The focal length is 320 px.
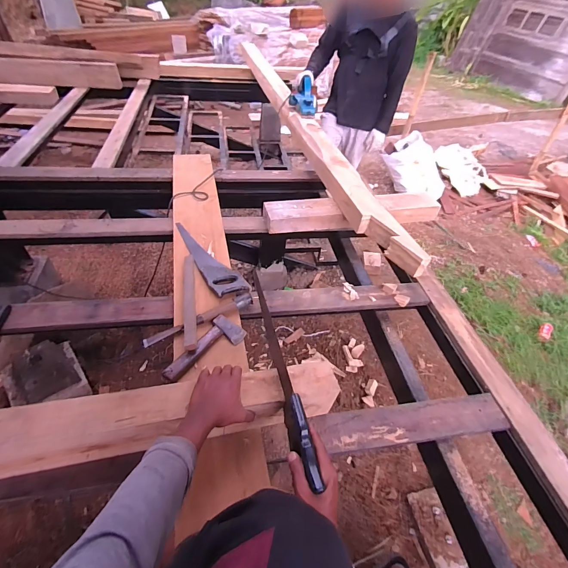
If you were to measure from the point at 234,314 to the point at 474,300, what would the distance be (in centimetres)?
187.0

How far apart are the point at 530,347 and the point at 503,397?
61.02 inches

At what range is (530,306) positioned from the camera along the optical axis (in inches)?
89.93

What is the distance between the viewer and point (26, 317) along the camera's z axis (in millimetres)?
906

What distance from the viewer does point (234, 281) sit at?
103.8 centimetres

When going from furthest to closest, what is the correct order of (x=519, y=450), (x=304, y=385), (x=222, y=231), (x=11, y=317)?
(x=222, y=231)
(x=11, y=317)
(x=519, y=450)
(x=304, y=385)

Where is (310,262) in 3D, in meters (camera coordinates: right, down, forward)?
(0.190, -0.150, 2.307)

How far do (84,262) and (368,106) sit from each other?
220.2 cm

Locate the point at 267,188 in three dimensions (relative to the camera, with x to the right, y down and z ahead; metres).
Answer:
(-0.094, -0.518, 1.744)

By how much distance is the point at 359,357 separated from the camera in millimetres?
1834

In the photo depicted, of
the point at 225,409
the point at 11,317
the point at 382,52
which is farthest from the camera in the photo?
the point at 382,52

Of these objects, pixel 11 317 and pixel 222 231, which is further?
pixel 222 231

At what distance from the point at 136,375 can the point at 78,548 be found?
1.461 meters

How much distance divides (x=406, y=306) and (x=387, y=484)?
34.88 inches

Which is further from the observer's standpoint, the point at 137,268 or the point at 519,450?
the point at 137,268

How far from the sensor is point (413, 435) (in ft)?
2.574

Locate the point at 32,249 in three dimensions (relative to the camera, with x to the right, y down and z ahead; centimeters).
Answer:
(-175.9, -23.9, 217.2)

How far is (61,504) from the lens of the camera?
4.346 ft

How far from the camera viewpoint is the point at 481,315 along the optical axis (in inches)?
82.41

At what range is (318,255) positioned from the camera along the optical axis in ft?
7.353

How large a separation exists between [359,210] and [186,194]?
2.459ft

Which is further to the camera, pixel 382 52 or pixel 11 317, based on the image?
pixel 382 52

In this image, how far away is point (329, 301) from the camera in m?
1.053
